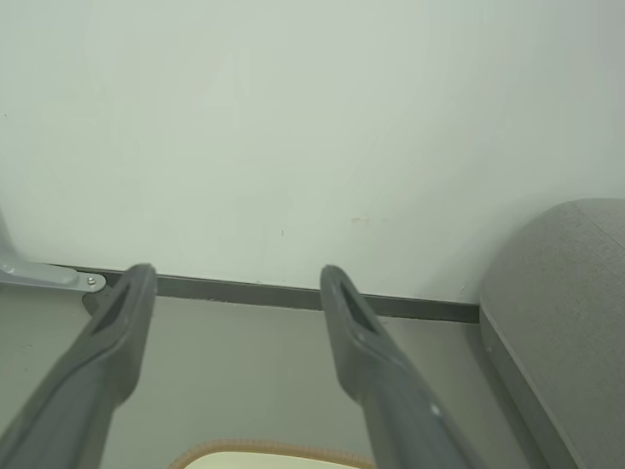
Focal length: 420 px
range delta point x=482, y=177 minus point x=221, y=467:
12.3 in
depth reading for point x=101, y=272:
28.8 in
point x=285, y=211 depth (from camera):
28.5 in
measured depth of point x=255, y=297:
32.1 in
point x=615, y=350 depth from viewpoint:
21.5 in
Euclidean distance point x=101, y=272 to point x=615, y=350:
30.9 in
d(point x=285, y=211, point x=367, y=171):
5.9 in
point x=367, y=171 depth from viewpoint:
27.8 in
